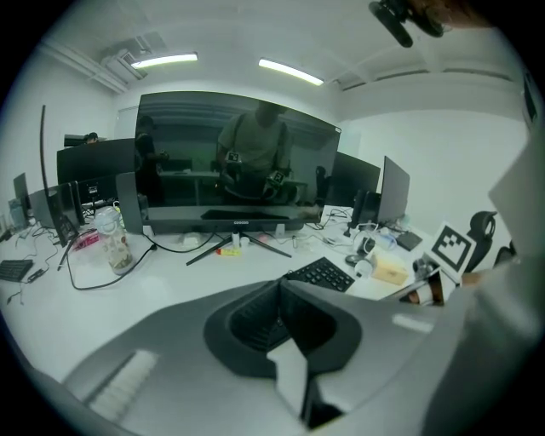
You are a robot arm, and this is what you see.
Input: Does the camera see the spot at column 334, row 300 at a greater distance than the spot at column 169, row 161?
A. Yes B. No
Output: B. No
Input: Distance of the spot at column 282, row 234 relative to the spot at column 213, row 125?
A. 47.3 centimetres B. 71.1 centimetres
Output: A. 47.3 centimetres
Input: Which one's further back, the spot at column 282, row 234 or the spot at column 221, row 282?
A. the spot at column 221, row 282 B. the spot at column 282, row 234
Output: B. the spot at column 282, row 234
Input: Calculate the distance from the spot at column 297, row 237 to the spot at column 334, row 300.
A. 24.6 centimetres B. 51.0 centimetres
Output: B. 51.0 centimetres
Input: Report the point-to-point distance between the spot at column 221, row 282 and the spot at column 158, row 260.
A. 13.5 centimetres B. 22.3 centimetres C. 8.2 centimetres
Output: B. 22.3 centimetres
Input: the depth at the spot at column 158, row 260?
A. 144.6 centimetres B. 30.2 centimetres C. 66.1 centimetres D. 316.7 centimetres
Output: B. 30.2 centimetres
